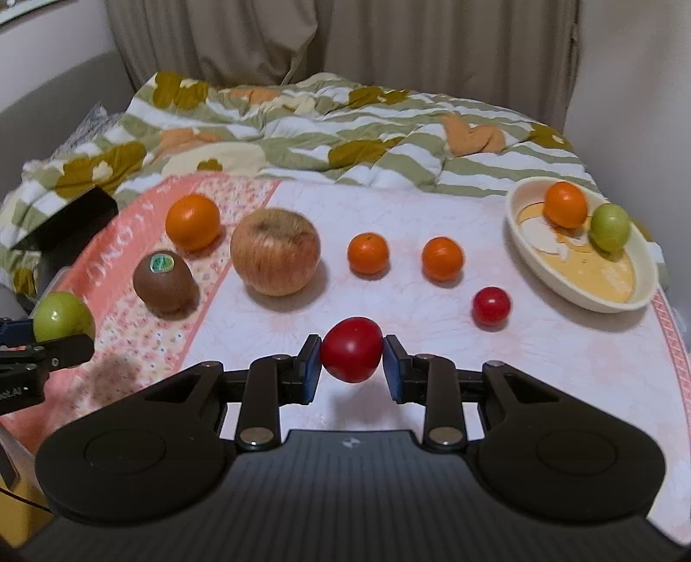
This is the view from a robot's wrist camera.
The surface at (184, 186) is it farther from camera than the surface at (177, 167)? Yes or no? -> No
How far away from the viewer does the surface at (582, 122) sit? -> 36.9 inches
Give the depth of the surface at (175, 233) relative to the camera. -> 10.9 inches
